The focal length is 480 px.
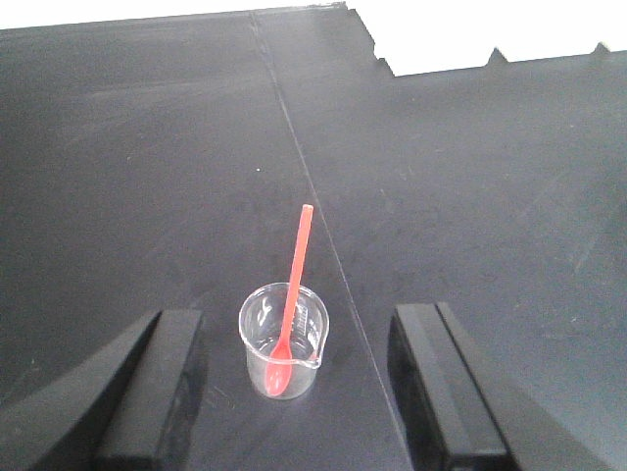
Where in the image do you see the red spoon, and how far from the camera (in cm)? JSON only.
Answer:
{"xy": [291, 295], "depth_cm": 33.1}

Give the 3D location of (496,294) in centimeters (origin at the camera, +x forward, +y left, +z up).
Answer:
(41.4, -16.5, -6.9)

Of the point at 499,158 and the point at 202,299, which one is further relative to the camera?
the point at 499,158

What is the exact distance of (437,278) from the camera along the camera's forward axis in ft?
1.389

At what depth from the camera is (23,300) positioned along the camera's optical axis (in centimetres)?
39.0

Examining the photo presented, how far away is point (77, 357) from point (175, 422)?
1.042ft

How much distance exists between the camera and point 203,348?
0.106 meters

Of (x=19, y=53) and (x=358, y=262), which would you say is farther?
(x=19, y=53)

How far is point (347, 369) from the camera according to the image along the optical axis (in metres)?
0.365

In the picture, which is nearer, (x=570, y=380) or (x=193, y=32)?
(x=570, y=380)

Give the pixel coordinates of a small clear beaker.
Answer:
[282,341]

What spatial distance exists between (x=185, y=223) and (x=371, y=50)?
376 mm

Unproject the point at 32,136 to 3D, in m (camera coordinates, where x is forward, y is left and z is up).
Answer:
(0.528, 0.293, 0.083)

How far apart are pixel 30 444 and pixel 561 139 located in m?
0.602

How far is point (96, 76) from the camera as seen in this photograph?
60.9 cm

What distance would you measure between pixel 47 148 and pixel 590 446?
0.554 metres

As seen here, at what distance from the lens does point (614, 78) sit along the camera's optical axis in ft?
2.093

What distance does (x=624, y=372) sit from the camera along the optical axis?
37.2 cm

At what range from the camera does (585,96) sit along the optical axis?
609mm
